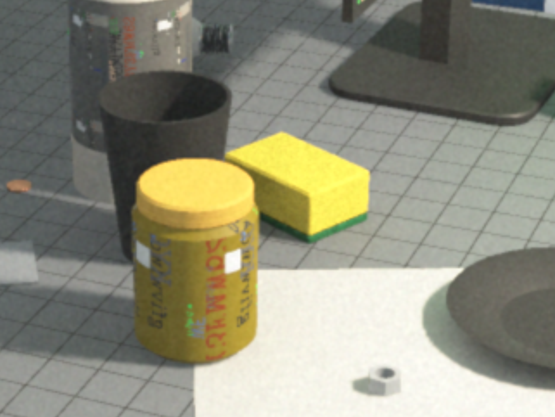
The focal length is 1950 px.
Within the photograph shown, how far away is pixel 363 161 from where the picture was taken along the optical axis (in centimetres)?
146.7

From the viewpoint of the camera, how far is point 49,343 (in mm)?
1221

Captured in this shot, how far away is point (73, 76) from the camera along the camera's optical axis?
1.377m

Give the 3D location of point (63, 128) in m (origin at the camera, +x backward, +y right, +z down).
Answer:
(-1.515, -0.167, -0.062)

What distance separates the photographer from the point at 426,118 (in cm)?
154.0

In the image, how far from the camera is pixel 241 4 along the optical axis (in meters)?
1.763

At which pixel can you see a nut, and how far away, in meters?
(384, 379), 1.170 meters

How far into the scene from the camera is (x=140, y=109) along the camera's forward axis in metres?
1.329

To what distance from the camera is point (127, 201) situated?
50.86 inches

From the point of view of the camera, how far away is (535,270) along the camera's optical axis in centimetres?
129.5

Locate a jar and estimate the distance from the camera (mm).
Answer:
(194, 260), 1162 mm
